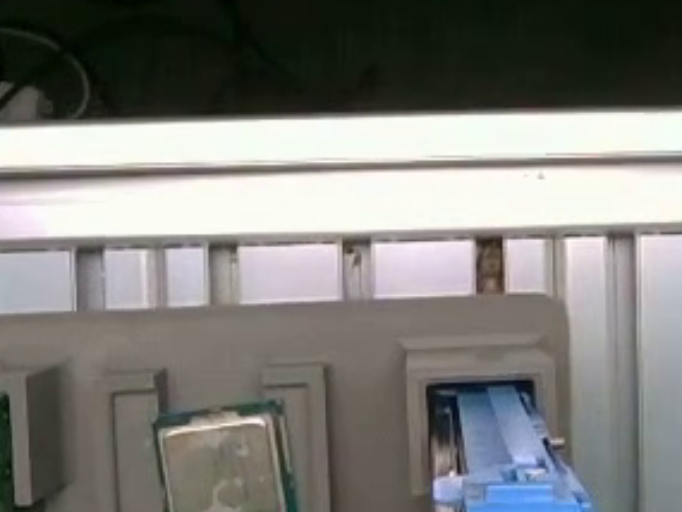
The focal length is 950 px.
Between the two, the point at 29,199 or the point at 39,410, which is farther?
the point at 29,199

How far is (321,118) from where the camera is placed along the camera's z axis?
11.27 inches

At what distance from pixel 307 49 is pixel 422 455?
0.921 m

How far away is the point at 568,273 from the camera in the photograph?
0.919 feet

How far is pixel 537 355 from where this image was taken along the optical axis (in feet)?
0.855

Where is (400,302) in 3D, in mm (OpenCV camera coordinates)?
(18, 14, 279)

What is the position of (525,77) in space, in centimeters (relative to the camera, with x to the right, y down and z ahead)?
(21.8, -21.0, 109.8)

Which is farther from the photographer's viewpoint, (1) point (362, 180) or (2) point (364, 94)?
(2) point (364, 94)

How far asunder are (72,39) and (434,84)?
0.427m

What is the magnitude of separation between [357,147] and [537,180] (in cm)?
5.5

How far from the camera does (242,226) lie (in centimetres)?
28.9

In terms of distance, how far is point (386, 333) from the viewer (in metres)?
0.279

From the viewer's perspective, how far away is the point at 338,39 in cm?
111.9

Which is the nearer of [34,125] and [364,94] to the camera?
[34,125]

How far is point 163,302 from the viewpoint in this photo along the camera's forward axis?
291mm

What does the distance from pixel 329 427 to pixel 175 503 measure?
0.155 feet

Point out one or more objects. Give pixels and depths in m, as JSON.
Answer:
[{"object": "grey parts tray", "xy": [348, 355], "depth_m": 0.279}, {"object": "processor chip", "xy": [223, 472], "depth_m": 0.271}]

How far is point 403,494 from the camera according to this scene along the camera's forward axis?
0.915 feet
